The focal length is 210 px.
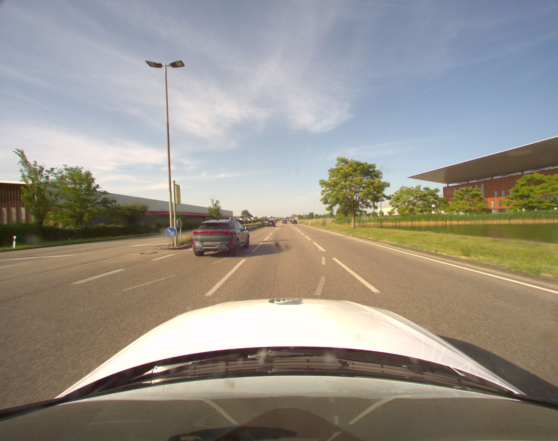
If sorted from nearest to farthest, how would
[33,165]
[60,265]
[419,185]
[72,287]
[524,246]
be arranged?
[72,287] → [60,265] → [524,246] → [33,165] → [419,185]

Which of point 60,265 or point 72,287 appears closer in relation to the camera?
point 72,287

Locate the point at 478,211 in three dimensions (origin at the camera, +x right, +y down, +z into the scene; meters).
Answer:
(51.74, -2.03, 55.15)

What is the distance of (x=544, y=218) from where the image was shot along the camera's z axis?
43277mm

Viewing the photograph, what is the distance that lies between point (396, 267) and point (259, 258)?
4.92 meters

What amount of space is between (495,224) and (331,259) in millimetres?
61658

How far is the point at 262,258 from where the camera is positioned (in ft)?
27.6

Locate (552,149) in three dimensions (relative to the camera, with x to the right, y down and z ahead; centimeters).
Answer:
(8206, -2089, 6349)

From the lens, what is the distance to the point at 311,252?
32.0 feet

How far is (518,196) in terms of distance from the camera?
52.1 metres

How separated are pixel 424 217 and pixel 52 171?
7173 centimetres

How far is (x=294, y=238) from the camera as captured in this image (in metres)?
17.8

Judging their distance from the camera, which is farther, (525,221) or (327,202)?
(525,221)

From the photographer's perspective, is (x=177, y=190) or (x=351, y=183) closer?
(x=177, y=190)

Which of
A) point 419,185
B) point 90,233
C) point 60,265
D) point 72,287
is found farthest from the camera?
point 419,185

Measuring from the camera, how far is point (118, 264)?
7490 mm

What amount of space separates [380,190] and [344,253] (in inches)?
1047

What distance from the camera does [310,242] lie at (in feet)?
47.6

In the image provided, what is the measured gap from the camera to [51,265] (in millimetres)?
7780

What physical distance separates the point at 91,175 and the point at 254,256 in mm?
38597

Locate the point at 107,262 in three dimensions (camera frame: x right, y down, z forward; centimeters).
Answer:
(-662, 161, 789)

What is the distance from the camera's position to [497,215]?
47406 mm

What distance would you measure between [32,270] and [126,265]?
284 cm
